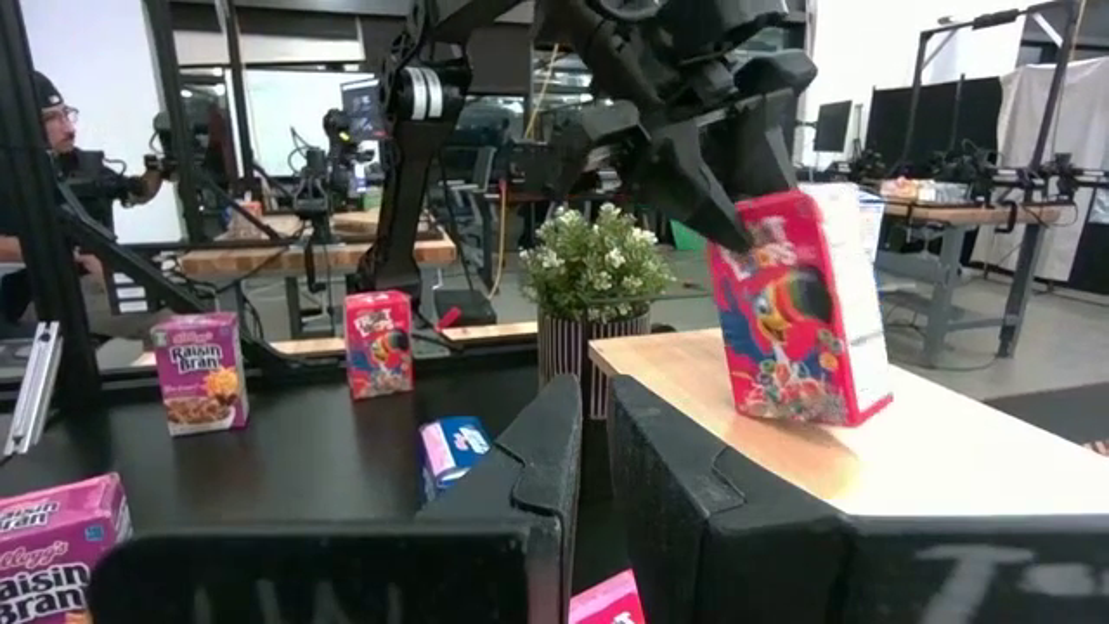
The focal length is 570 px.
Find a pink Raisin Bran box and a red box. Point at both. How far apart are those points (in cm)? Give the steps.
Pink Raisin Bran box: pixel (63, 522), depth: about 26.8 cm
Red box: pixel (378, 311), depth: about 68.2 cm
Gap in the image plane: about 10.5 cm
Depth gap = 68.2 - 26.8 = 41.4 cm
Distance = sqrt(gap in the image plane^2 + depth gap^2) = sqrt(10.5^2 + 41.4^2) = 42.7 cm
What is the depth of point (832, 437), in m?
0.305
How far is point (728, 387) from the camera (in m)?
0.375
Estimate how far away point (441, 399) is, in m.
0.693
